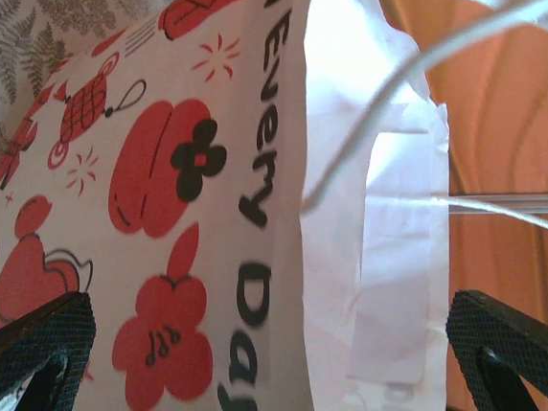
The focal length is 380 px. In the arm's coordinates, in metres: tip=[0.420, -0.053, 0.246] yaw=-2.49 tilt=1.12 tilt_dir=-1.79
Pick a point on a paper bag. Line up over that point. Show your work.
Paper bag: at (143, 191)
Where the gripper would land: (197, 300)
Error right in the picture: about 0.006 m (measured in the arm's xy plane; from this camera angle, the point appears left of the landing spot)
Error up in the picture: about 0.036 m
Picture right, in the arm's axes = (cos(yaw), sin(yaw)) = (cos(-2.49), sin(-2.49)) = (-0.795, -0.606)
Picture up, in the arm's axes = (-sin(yaw), cos(yaw)) = (0.606, -0.795)
Move = error right * picture right + error up * picture up = 0.006 * (-0.795, -0.606) + 0.036 * (0.606, -0.795) = (0.017, -0.032) m
Goal = tip + move = (0.420, -0.053) + (0.017, -0.032) = (0.437, -0.085) m
Distance to move = sqrt(0.017^2 + (-0.032)^2) = 0.036 m
Lined up before moving (within 0.02 m)? 0.036 >= 0.02, so no
